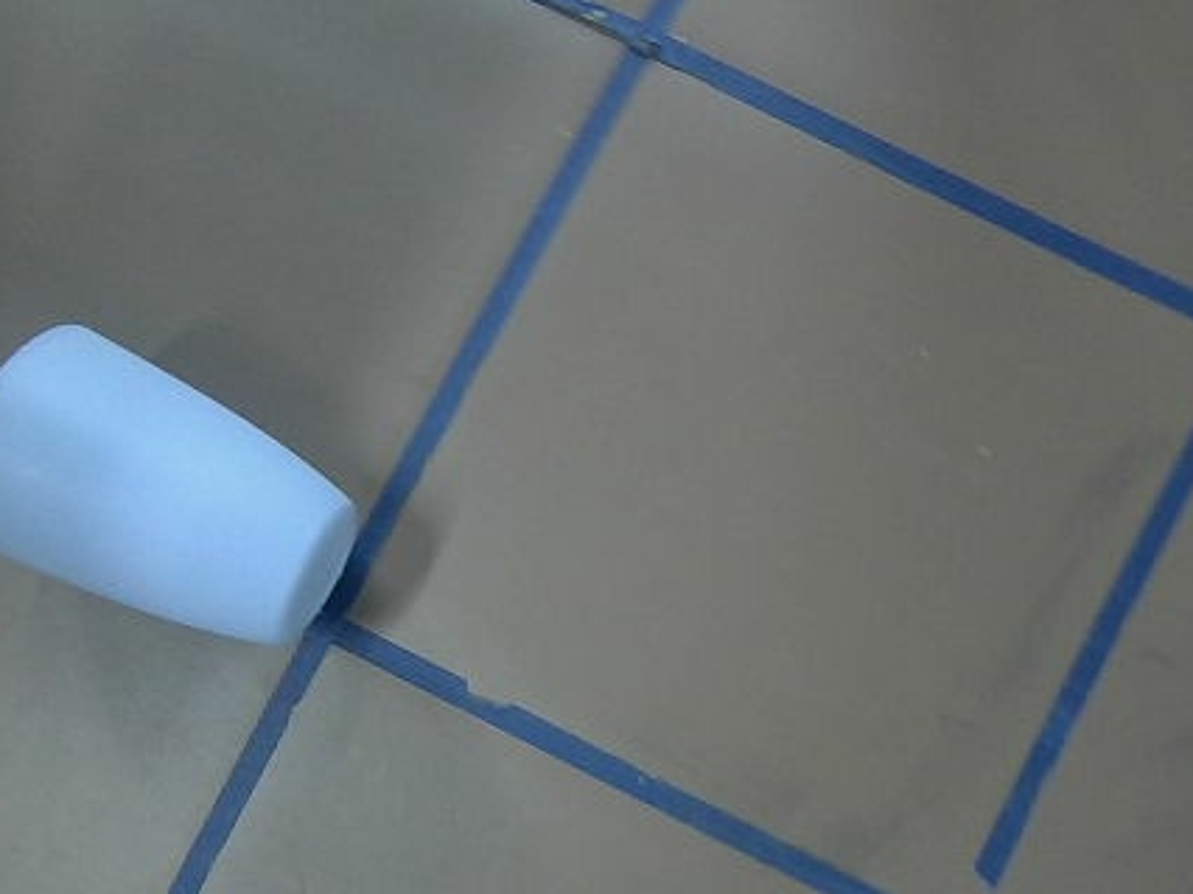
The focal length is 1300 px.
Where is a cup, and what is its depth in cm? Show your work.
Location: (96, 469)
Opposite edges: (103, 596), (203, 395)
Apparent size = sqrt((203 - 103)^2 + (596 - 395)^2) = 225 px
Physical size: about 7.4 cm
Depth = focal length * physical size / apparent size = 1300 * 7.4 / 225 = 42.8 cm
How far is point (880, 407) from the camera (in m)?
0.463
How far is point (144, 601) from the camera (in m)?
0.416
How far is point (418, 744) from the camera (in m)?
0.464
